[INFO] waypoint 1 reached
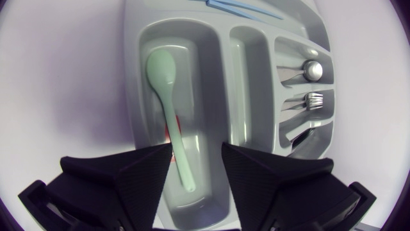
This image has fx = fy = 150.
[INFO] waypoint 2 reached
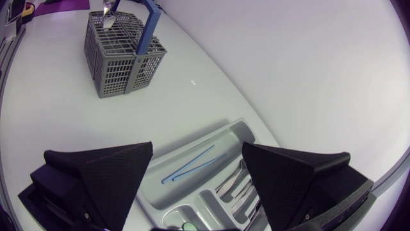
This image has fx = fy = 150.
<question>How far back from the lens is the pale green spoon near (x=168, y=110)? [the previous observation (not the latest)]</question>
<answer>5 in.</answer>
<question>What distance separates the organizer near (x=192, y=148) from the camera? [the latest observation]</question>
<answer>11 in.</answer>
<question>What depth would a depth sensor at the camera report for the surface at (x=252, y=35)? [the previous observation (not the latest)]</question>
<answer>5 in.</answer>
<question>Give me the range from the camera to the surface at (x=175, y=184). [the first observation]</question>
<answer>5 in.</answer>
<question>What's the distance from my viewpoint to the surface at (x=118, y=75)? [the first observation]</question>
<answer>4 in.</answer>
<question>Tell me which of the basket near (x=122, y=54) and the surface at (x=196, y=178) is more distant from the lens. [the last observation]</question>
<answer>The surface at (x=196, y=178).</answer>
